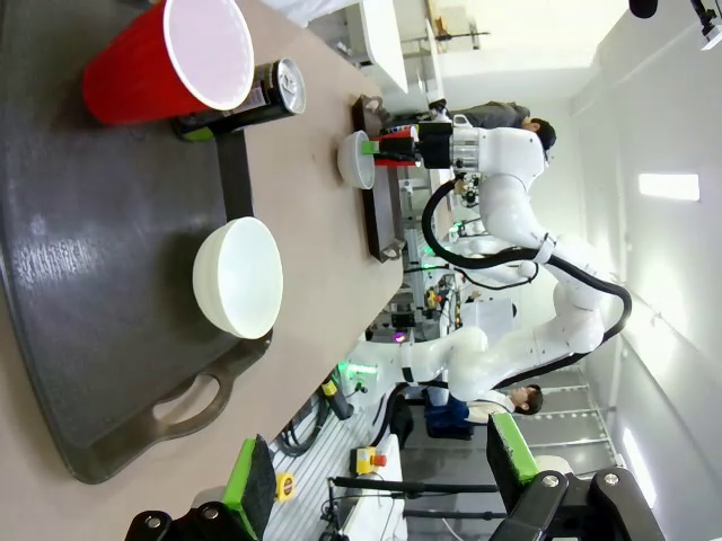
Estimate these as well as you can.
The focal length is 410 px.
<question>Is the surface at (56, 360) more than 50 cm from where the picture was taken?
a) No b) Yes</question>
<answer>a</answer>
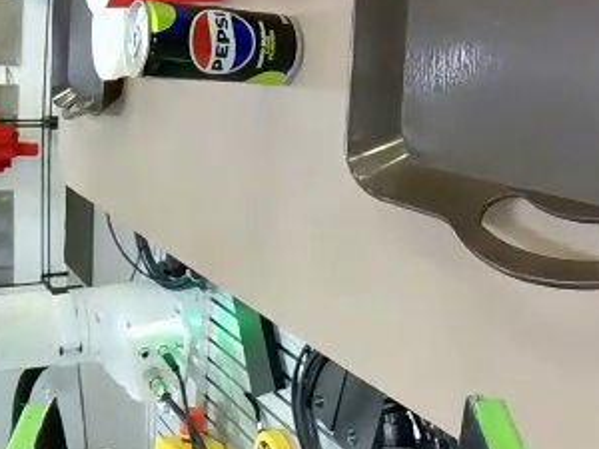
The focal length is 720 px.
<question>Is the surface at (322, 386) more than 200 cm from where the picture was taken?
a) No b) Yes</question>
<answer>a</answer>
